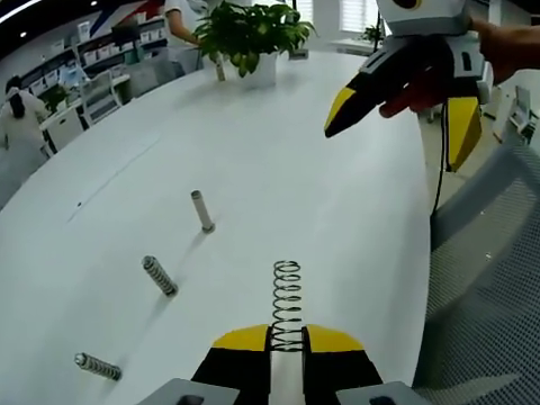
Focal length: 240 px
Who is nearer to the camera, the spot at (x=433, y=180) or the spot at (x=235, y=133)?
the spot at (x=235, y=133)

Compute the depth of the spot at (x=343, y=267) in camera coordinates.
23.4 cm

Depth reading at the spot at (x=179, y=52)?
117.5 cm

I need to know which is nearer the camera, the spot at (x=153, y=284) or the spot at (x=221, y=234).
the spot at (x=153, y=284)

distance from the spot at (x=343, y=267) to the spot at (x=153, y=284)?
21.2 cm

